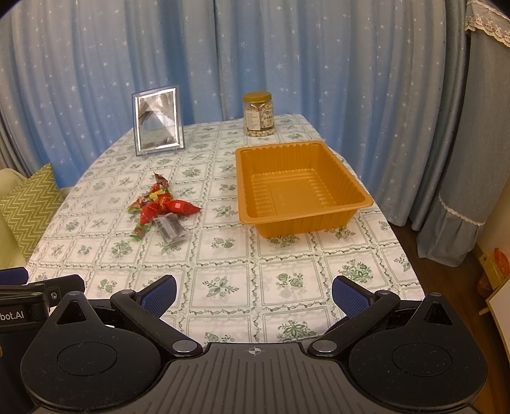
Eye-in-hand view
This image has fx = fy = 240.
width of the jar (cm): 9.4
spatial distance the jar located at <257, 104> to the floral cloth located at <247, 288> (cm): 58.0
farther from lens, the floral cloth located at <247, 288> or the orange tray: orange tray
more remote of the red snack packet located at <176, 206> and the jar: jar
